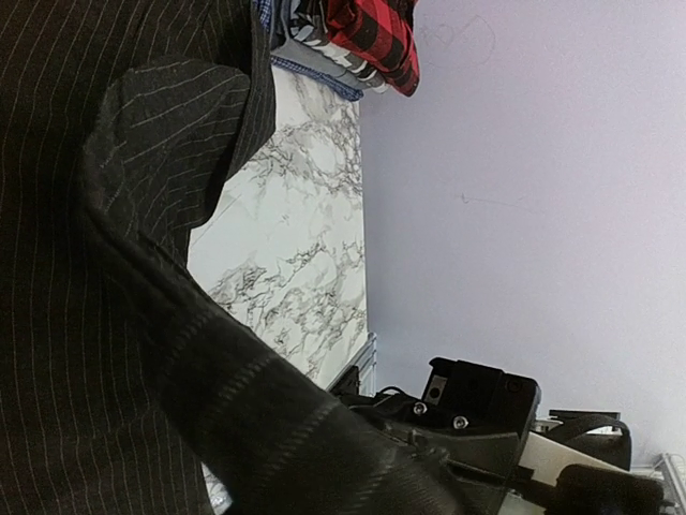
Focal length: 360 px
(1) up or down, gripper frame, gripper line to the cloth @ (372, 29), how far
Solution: 170 mm up
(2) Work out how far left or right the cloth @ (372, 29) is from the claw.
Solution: 20 mm to the right
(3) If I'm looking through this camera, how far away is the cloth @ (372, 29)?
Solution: 301 mm
